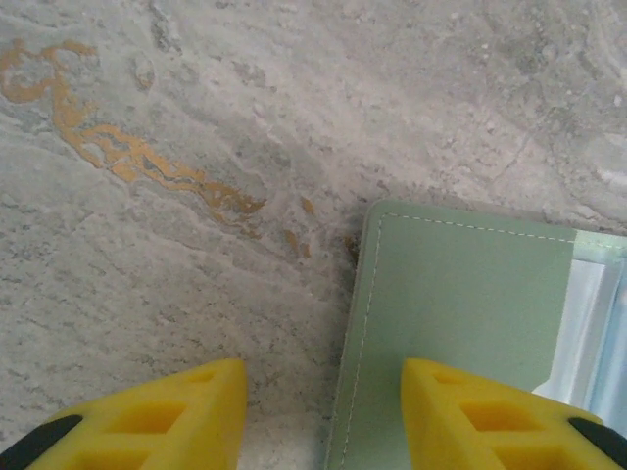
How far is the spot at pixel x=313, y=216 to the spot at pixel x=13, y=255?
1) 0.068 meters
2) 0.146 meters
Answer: 1
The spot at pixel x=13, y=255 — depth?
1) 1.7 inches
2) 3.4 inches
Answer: 2
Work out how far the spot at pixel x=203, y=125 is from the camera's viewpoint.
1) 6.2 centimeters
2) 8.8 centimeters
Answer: 2
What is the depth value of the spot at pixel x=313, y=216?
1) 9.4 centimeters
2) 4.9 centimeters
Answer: 1
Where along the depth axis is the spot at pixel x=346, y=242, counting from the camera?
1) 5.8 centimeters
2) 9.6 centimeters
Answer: 2
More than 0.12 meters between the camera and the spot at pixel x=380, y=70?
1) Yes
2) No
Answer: 2
